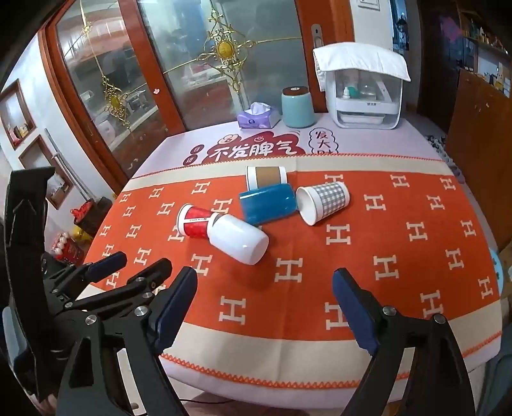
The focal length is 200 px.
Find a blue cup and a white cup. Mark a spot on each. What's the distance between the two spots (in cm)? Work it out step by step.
Blue cup: at (267, 204), depth ≈ 37.0 cm
White cup: at (235, 237), depth ≈ 32.7 cm
Offset in the image plane ≈ 8.0 cm
Depth offset = 37.0 - 32.7 = 4.3 cm
Distance = √(offset in the image plane² + depth offset²) = √(8.0² + 4.3²) = 9.1 cm
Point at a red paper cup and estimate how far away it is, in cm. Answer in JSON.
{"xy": [194, 221], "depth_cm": 36.6}
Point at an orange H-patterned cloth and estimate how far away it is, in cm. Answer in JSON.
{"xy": [267, 324], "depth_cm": 27.9}
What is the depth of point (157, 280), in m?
0.141
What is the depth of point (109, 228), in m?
0.513
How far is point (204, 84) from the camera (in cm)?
67.4
